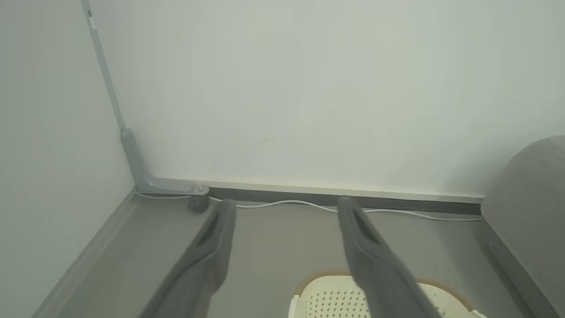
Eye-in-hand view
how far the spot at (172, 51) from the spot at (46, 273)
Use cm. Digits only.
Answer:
54.9
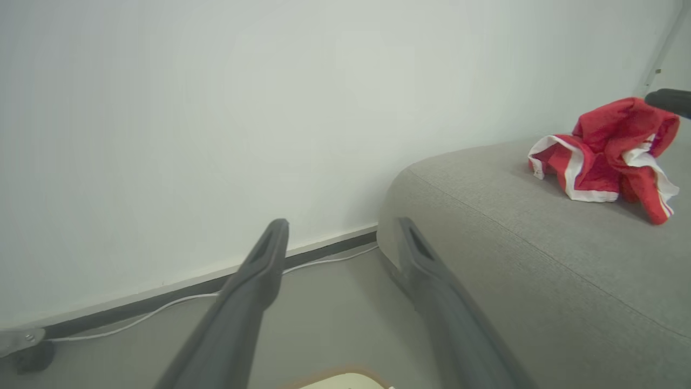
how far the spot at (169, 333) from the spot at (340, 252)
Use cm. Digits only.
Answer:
50.1
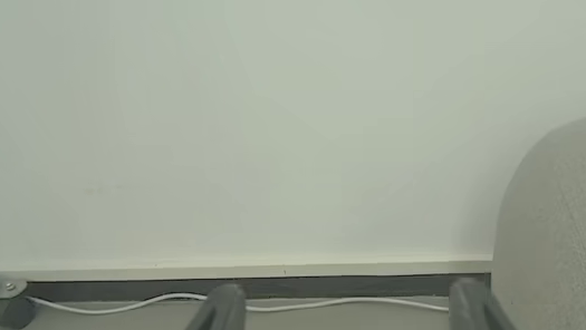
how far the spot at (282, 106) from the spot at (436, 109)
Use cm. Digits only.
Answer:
20.1
